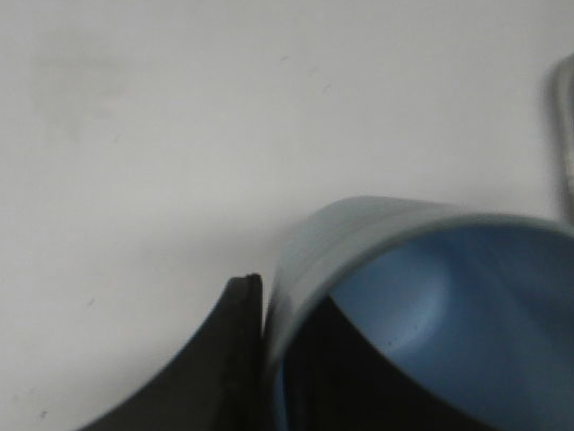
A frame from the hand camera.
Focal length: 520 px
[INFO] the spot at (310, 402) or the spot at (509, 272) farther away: The spot at (509, 272)
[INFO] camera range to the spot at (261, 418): 87 millimetres
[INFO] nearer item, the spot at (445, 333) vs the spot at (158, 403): The spot at (158, 403)
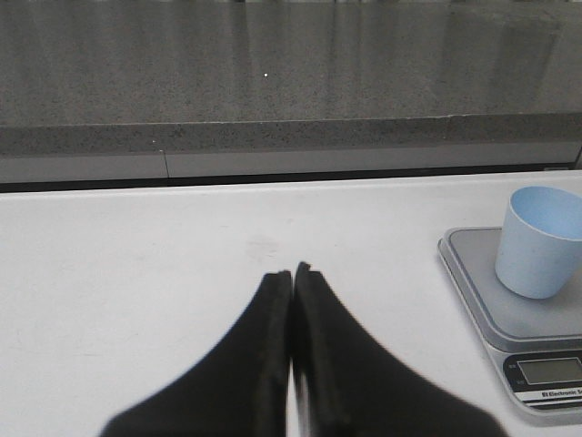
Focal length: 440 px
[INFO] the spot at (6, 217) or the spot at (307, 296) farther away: The spot at (6, 217)
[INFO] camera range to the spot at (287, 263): 492 millimetres
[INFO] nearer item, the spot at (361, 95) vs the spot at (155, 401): The spot at (155, 401)
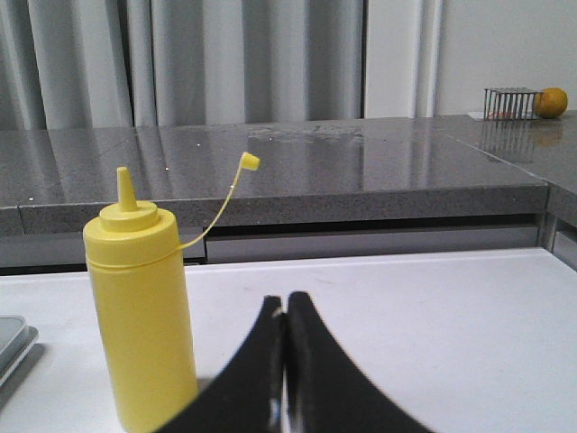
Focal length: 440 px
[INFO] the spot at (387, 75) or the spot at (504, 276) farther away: The spot at (387, 75)
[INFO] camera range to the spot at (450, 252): 614 millimetres
